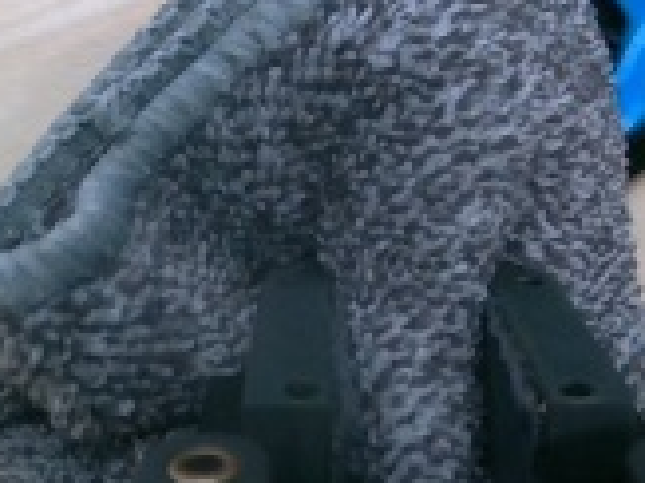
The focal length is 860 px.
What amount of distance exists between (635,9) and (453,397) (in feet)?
0.253

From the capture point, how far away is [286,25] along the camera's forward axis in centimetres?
8.9

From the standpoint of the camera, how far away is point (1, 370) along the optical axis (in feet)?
0.291

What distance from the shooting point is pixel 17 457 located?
0.297 ft

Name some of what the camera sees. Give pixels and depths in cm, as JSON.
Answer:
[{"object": "crumpled grey knitted cloth", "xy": [373, 199], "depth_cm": 9.2}]

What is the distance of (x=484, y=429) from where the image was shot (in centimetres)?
8.5

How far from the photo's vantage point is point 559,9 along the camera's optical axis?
0.099 meters

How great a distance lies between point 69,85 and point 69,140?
0.165 feet

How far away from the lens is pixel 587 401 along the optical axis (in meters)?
0.071

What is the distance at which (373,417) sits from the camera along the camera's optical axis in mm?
84

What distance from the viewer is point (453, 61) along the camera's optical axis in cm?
9.2

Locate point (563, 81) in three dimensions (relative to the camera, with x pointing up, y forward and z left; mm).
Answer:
(18, 98, -27)

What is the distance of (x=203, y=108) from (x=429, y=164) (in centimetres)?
2.4

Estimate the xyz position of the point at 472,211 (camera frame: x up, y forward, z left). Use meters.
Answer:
(0.003, 0.091, -0.016)
